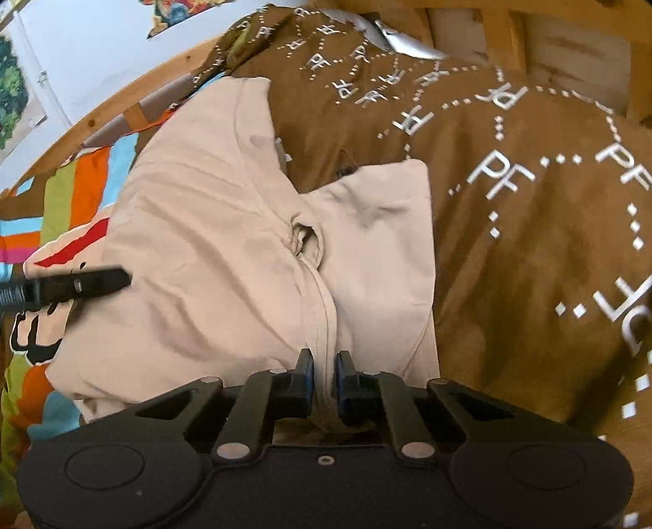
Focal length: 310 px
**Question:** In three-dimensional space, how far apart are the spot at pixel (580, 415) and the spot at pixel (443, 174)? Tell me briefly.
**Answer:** Best guess: 14.5 centimeters.

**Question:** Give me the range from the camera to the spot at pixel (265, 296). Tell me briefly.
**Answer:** Around 14.3 centimeters.

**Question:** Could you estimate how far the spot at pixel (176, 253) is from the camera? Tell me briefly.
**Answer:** Roughly 16.5 centimeters from the viewpoint.

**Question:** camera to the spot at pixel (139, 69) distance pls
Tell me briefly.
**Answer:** 57.2 centimeters.

